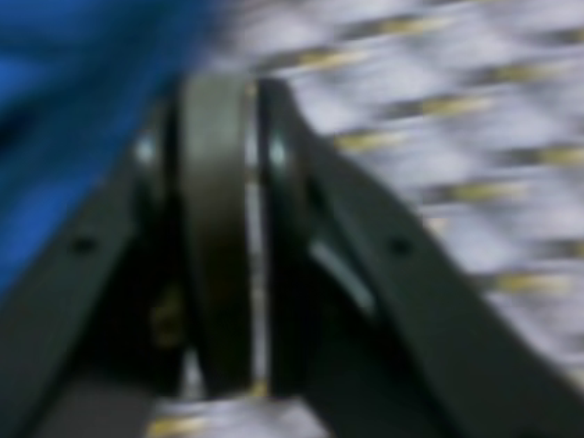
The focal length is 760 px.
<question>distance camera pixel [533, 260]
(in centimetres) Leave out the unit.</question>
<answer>22.3</answer>
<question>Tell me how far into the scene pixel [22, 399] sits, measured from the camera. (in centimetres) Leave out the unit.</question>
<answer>6.2</answer>
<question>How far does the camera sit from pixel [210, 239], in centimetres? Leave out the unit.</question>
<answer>9.6</answer>
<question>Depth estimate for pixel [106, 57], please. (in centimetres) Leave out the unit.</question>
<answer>20.8</answer>
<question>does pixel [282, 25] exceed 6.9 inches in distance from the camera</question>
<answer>yep</answer>
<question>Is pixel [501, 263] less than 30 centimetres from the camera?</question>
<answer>yep</answer>
